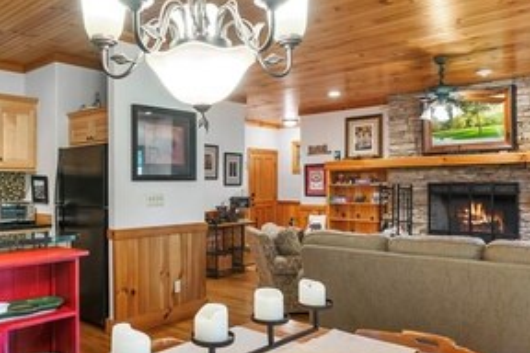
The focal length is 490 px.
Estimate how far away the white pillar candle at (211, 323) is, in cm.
128.1
